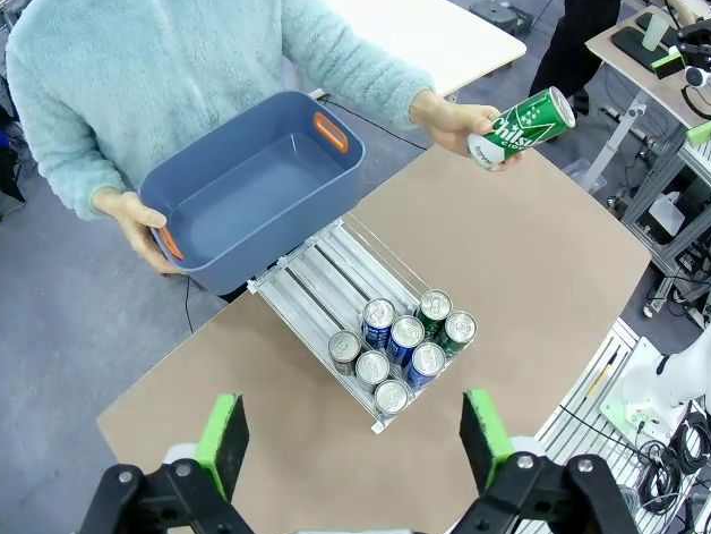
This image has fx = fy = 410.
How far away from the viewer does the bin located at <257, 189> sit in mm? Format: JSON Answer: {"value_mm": 639}
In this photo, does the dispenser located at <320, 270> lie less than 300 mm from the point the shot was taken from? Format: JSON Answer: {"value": false}
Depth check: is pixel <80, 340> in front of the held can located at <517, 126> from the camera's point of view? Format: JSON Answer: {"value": false}
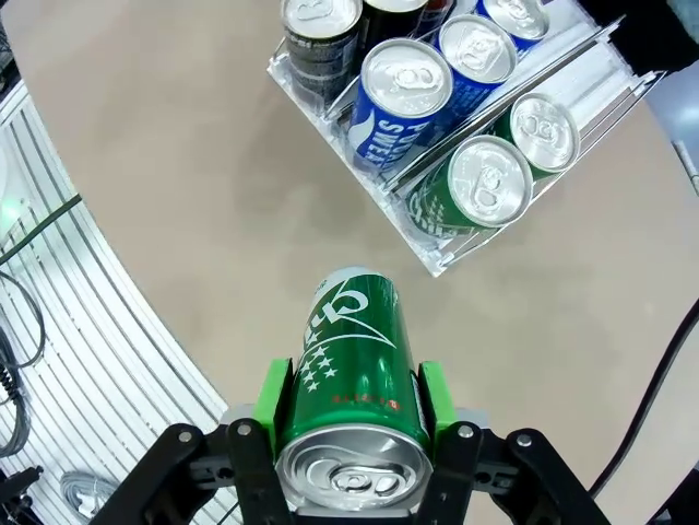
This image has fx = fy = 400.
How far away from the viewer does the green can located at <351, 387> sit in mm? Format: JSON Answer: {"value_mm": 110}
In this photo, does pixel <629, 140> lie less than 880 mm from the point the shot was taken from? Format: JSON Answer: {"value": true}
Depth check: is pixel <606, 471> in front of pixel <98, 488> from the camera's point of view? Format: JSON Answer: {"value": true}
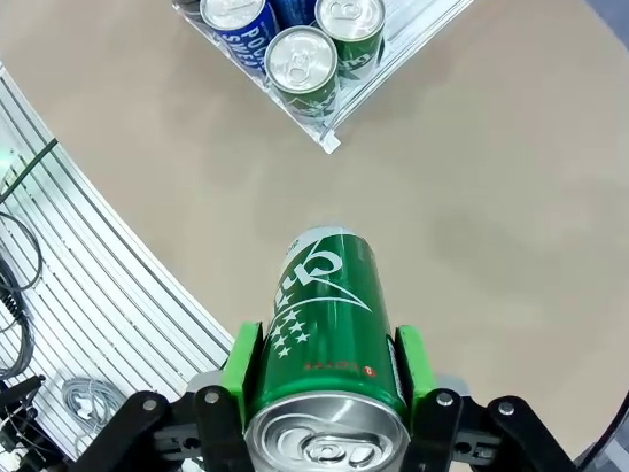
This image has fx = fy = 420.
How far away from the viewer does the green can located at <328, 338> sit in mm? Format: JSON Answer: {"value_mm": 118}
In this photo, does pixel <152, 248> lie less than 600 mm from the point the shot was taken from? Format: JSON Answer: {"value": true}
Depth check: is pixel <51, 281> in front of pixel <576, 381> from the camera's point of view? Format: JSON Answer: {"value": false}
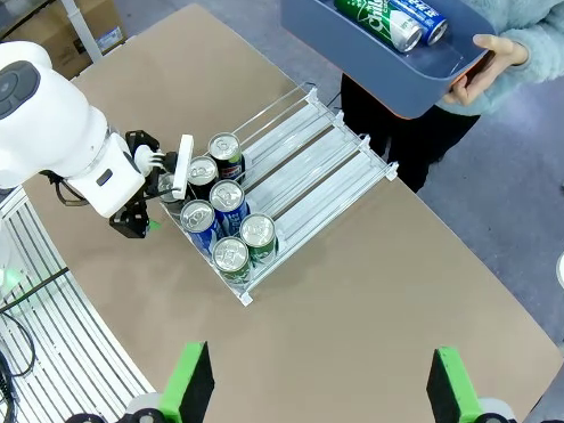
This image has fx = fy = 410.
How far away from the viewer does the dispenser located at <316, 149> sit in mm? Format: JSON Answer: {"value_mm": 791}
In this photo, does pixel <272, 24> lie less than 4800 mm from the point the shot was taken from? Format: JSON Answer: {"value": true}
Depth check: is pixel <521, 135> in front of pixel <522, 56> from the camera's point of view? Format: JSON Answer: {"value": false}
